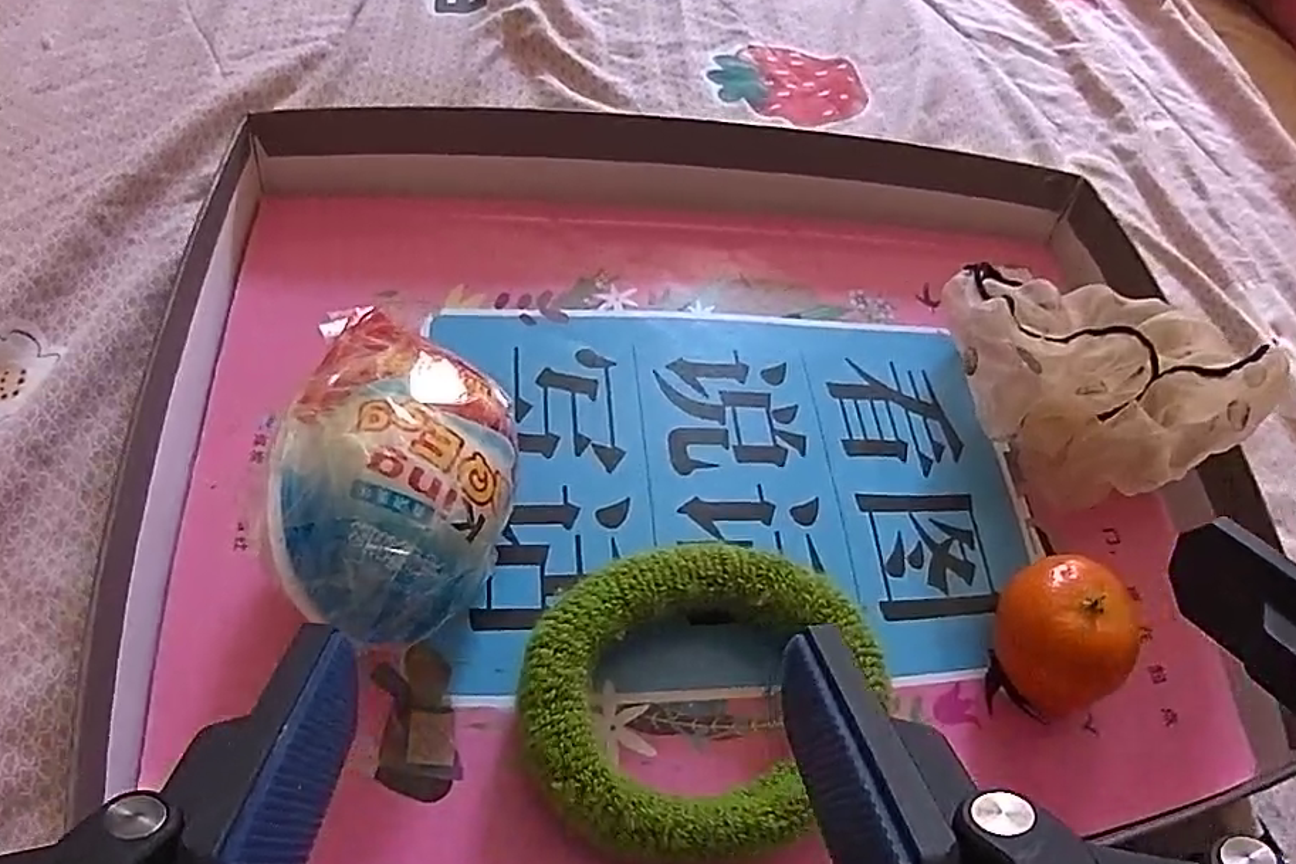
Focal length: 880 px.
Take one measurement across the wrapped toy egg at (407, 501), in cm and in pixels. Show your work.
Actual span ≈ 5.1 cm
Edge pixels: (275, 419), (492, 555)
Span in the image = √((492 − 275)² + (555 − 419)²) = 256 px
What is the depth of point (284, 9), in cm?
32.6
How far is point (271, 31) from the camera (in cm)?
31.5
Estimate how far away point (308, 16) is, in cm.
32.4
